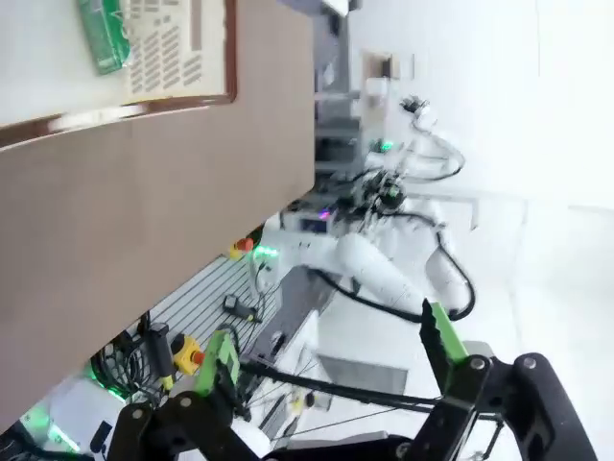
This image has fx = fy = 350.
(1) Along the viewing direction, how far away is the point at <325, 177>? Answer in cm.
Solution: 294.3 centimeters
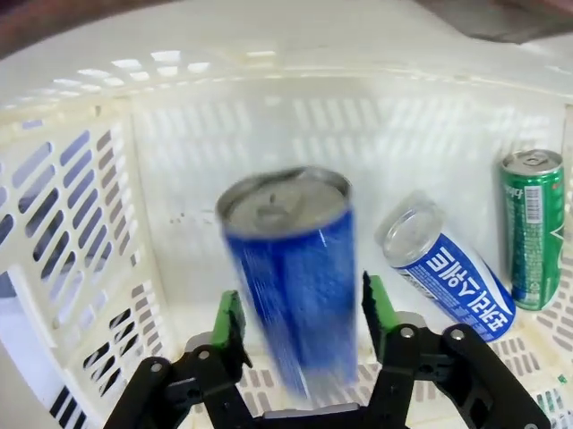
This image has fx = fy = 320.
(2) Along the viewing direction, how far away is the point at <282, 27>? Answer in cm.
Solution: 18.8 centimeters
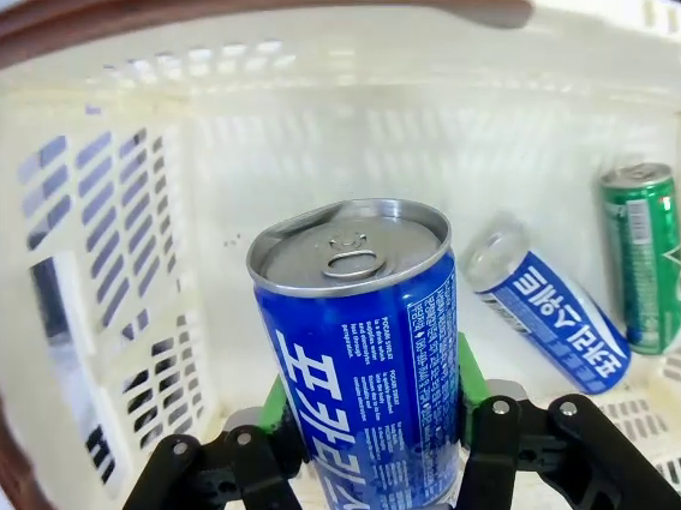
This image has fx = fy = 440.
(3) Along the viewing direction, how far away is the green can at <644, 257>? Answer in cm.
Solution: 23.5 centimeters
